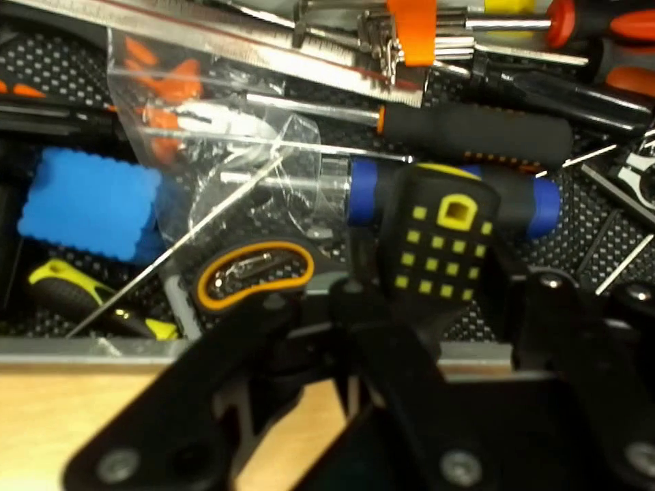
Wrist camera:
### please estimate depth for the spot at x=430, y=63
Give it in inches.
11.3 inches.

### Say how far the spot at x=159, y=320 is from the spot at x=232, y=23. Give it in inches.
6.8 inches.

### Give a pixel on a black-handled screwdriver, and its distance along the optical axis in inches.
x=481, y=134, 10.8 inches

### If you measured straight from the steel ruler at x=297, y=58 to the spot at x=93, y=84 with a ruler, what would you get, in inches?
4.6 inches.

